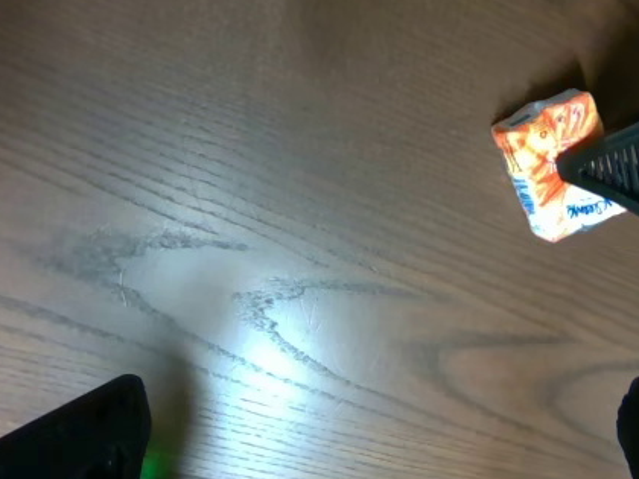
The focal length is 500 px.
Horizontal alignment with the orange-red packet requires moving which way, left or right?
right

How far up or down in the gripper frame must the TCP shift to be aligned with the orange-red packet? Report lengths in inches. Positive means up.
0.4

Does the TCP fall short of the orange-red packet after 20 inches along its heading? (Y/N)
N

